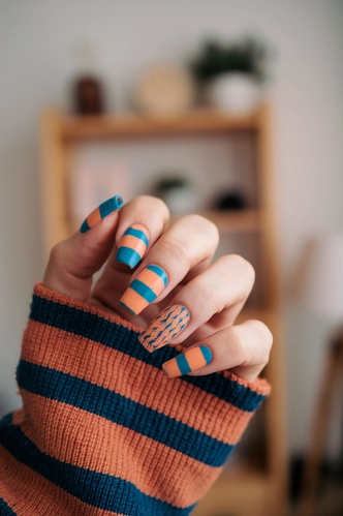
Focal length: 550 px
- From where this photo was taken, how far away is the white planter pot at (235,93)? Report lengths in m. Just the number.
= 1.55
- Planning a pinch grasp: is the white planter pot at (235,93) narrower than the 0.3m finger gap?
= Yes
